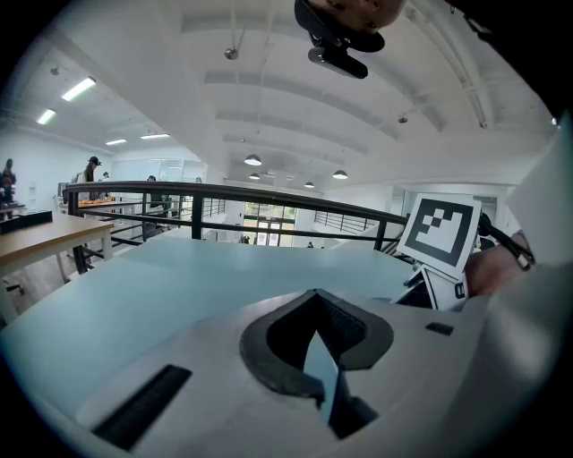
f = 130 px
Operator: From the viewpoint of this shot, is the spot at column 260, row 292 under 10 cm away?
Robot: No
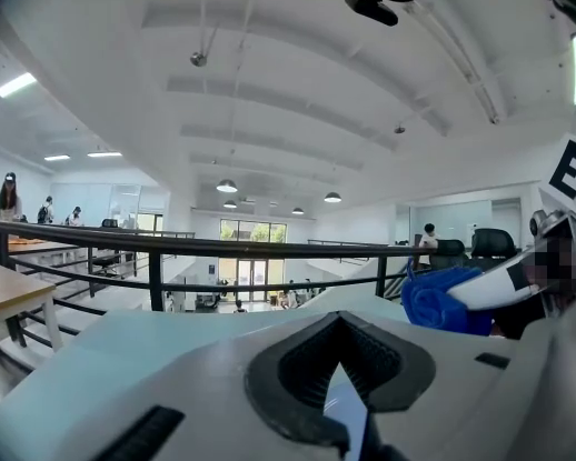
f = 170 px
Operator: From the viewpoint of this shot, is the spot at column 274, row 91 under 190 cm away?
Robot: No
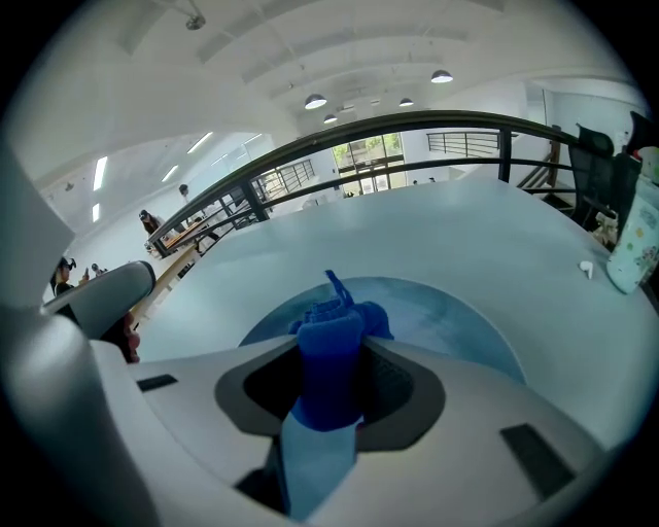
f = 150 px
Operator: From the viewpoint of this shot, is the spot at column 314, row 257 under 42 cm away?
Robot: Yes
